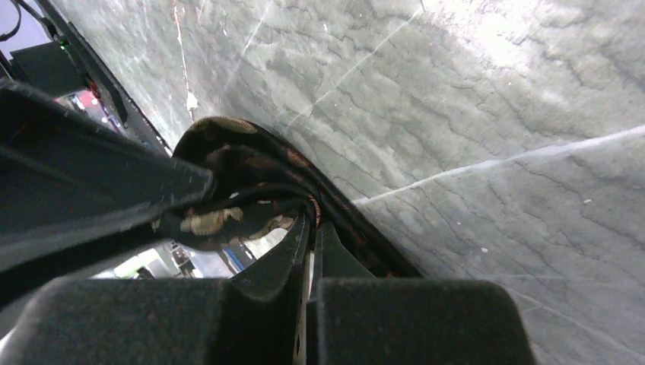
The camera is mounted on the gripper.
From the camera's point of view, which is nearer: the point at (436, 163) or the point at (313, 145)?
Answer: The closer one is the point at (436, 163).
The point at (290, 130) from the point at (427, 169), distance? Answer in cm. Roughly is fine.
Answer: Straight line: 7 cm.
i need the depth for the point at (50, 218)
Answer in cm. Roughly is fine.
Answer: 11 cm or so.
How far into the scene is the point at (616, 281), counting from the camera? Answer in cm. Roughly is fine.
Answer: The camera is 7 cm from the point at (616, 281).
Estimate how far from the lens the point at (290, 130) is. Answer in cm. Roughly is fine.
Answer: About 14 cm.
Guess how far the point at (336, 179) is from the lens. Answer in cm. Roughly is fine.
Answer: Maybe 13 cm.
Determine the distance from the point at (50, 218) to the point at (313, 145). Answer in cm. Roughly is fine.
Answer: I'd say 10 cm.
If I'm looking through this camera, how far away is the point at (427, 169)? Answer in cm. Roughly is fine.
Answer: Approximately 10 cm.
